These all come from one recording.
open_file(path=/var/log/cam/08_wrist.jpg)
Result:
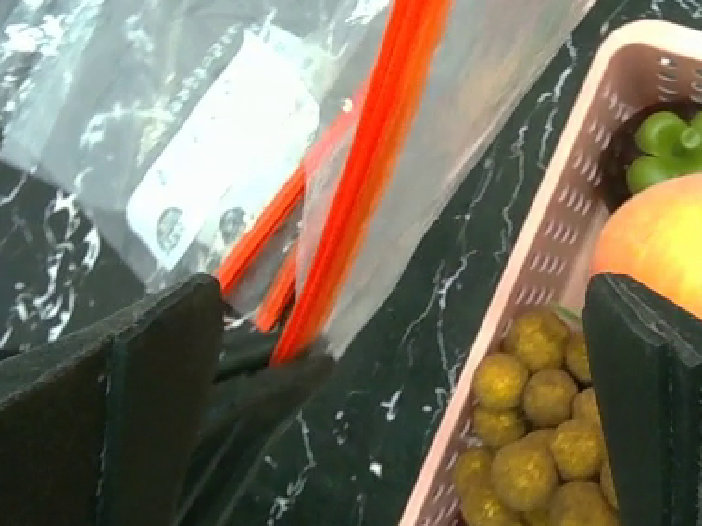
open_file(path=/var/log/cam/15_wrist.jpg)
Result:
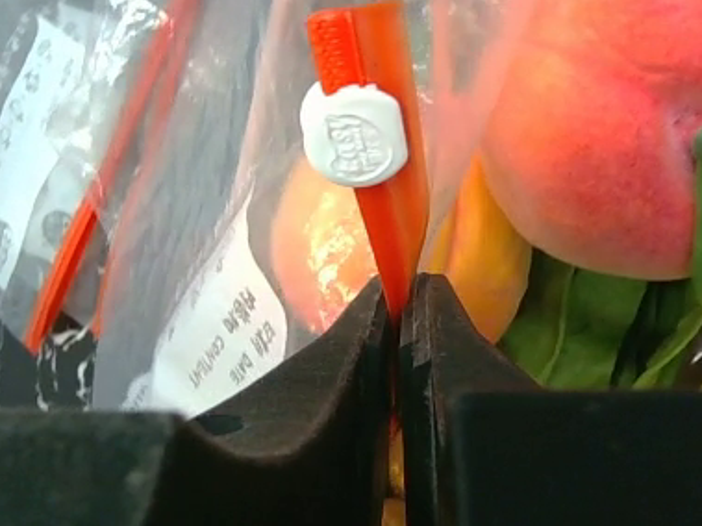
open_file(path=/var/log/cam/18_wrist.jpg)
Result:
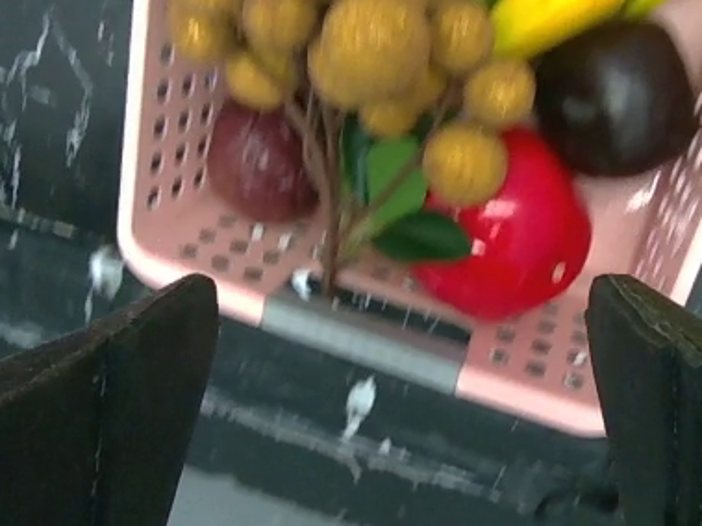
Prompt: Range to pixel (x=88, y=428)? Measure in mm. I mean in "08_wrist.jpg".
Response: 99 mm

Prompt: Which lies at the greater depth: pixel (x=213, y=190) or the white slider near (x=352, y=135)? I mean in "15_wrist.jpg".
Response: Pixel (x=213, y=190)

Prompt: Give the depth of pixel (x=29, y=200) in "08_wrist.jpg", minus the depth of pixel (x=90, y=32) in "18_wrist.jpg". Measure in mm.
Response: 145 mm

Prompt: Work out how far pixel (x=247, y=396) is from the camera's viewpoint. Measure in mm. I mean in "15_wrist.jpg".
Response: 87 mm

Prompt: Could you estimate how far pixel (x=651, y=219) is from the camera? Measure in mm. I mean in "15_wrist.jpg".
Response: 129 mm

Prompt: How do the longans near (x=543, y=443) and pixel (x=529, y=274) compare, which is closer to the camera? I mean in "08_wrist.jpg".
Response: The longans near (x=543, y=443)

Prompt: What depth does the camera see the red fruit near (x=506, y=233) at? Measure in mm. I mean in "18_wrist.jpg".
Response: 254 mm

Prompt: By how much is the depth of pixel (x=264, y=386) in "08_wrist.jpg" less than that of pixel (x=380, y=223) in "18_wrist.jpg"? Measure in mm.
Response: 62 mm

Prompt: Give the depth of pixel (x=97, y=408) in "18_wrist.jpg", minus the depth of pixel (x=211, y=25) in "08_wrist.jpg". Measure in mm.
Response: -345 mm

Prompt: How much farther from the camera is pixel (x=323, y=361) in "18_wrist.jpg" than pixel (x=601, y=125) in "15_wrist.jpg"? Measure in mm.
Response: 270 mm

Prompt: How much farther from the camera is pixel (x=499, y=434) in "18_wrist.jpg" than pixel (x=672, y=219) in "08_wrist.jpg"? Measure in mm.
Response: 146 mm

